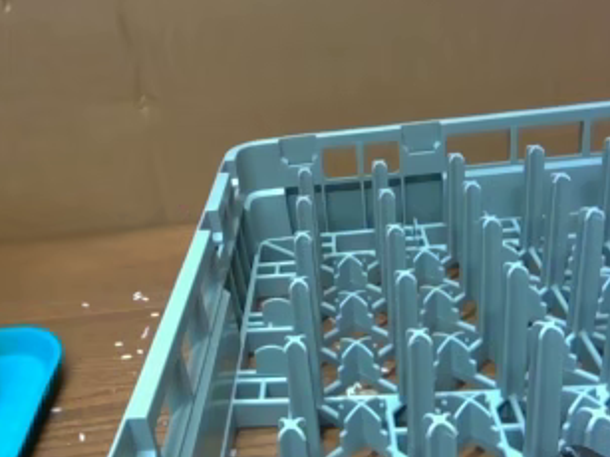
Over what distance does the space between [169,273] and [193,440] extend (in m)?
0.277

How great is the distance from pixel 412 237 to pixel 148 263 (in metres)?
0.231

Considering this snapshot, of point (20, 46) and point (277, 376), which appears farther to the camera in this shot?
point (20, 46)

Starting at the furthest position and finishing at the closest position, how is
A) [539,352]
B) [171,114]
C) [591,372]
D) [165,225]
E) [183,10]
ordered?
1. [165,225]
2. [171,114]
3. [183,10]
4. [591,372]
5. [539,352]

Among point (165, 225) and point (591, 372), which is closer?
point (591, 372)

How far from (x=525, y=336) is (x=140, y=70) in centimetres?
40.3

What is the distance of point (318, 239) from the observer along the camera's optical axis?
1.688 feet

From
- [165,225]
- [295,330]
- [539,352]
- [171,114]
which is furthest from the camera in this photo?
[165,225]

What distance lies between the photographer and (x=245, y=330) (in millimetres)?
431

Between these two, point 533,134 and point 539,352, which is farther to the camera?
point 533,134

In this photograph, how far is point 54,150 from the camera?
60.5 cm

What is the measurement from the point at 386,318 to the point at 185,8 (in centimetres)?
31.4

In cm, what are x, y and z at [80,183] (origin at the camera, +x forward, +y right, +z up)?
(62.0, -22.3, 4.4)

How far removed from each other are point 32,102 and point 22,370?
0.273m

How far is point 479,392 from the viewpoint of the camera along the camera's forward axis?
350 mm

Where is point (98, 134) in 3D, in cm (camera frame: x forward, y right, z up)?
(59.9, -19.7, 9.0)

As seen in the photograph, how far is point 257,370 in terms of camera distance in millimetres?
404

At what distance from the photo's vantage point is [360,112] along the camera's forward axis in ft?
1.965

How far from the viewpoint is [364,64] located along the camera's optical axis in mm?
581

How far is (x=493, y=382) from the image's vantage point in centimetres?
37.1

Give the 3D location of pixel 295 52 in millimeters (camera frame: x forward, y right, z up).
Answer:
(573, -10, 155)

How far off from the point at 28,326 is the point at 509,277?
361 mm

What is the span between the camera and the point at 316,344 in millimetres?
361
